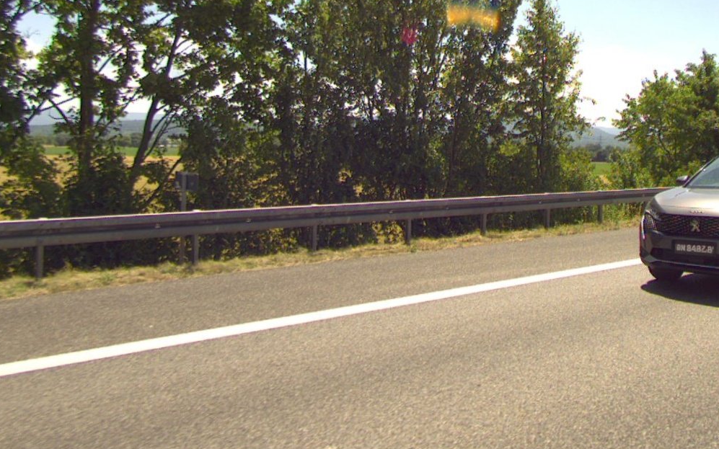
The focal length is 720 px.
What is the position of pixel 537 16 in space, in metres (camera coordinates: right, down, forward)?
(4.83, -5.41, 18.77)

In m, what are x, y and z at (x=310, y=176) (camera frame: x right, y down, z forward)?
(-0.98, -0.95, 14.52)

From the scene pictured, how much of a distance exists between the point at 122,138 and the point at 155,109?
2.49 m

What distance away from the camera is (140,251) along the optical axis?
12438 mm

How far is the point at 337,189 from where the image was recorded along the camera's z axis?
14948mm

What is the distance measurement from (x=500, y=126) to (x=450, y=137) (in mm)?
1325

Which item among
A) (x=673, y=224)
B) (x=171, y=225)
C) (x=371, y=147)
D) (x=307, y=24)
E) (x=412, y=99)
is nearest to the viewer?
(x=673, y=224)

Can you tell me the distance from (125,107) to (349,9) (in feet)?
16.7

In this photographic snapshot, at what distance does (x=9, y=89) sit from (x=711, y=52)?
2600 centimetres

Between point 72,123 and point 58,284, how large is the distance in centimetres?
690

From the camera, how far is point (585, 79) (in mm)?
21099

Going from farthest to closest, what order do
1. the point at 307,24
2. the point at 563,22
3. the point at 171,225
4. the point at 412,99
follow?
the point at 563,22
the point at 412,99
the point at 307,24
the point at 171,225

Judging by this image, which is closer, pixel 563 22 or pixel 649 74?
pixel 563 22

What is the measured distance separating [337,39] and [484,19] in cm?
441

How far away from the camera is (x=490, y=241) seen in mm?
12243

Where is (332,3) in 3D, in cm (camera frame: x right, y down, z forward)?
(-53, -428, 1416)

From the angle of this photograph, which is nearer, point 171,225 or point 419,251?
point 171,225

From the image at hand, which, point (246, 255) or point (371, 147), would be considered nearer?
point (246, 255)

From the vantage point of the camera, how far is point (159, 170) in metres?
15.6

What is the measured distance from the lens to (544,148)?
19701mm

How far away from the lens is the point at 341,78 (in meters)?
15.1

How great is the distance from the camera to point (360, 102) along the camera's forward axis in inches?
706

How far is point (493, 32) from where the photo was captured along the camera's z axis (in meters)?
18.1
